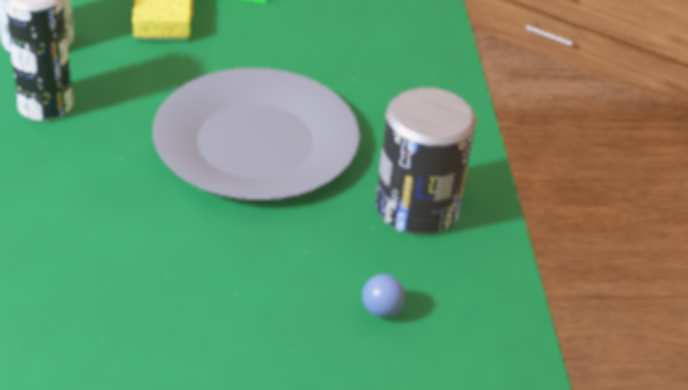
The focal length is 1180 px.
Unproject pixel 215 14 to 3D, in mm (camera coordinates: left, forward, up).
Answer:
(139, 1274, 195)

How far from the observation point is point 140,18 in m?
1.208

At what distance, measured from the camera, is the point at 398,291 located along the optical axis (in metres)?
0.951

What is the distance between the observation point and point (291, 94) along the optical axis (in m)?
1.161

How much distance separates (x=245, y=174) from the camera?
1079mm

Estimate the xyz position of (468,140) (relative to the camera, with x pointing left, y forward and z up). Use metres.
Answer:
(-0.101, 0.986, 0.045)

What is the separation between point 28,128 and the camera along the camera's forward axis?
1111mm

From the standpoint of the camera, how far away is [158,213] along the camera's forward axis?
103.8 centimetres

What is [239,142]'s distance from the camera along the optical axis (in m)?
1.112

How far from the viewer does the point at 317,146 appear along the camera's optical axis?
3.653 feet

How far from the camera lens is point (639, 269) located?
89.86 inches
